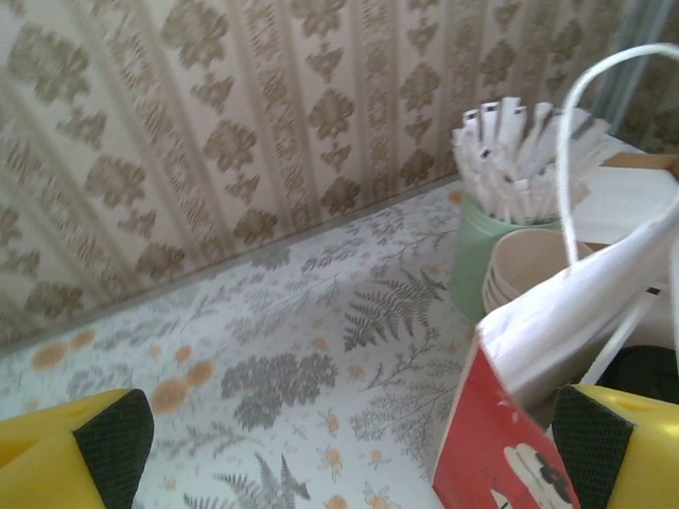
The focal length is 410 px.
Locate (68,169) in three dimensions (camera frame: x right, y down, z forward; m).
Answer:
(-0.306, -0.096, 0.455)

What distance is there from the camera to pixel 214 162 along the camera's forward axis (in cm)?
52.9

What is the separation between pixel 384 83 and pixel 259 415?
0.45m

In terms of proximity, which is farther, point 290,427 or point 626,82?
point 626,82

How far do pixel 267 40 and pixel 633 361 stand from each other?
0.47 m

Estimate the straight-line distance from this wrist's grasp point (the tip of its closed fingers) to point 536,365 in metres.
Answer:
0.23

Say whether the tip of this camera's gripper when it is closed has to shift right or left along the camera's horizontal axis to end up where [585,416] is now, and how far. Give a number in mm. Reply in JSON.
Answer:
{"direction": "right", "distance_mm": 47}

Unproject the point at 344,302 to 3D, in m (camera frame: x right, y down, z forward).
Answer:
(0.001, 0.061, 0.533)

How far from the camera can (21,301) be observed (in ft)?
1.73

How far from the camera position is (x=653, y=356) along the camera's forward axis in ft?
1.01

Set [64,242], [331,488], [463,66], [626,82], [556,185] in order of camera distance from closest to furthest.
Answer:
[556,185], [331,488], [64,242], [463,66], [626,82]

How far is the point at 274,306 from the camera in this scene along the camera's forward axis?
0.54 metres

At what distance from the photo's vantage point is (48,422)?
0.07 meters

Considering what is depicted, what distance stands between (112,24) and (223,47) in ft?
0.35

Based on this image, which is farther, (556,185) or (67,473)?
(556,185)

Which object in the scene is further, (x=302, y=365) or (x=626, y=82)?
(x=626, y=82)

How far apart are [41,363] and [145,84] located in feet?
1.19

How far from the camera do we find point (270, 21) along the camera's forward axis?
45.4 cm

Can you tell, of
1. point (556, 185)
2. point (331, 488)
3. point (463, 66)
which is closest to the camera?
point (556, 185)

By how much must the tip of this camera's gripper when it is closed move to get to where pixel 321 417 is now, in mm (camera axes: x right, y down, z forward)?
(-24, 134, 336)

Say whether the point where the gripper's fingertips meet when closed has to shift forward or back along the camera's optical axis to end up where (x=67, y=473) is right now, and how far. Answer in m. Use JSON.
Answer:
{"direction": "back", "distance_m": 0.025}

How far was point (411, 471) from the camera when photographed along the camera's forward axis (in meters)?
0.39

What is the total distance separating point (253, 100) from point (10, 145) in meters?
0.26

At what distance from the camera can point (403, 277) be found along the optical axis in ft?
1.82

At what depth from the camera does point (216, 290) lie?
56.6 cm

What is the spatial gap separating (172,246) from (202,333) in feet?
0.46

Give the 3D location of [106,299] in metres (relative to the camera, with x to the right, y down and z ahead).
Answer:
(-0.335, 0.063, 0.582)
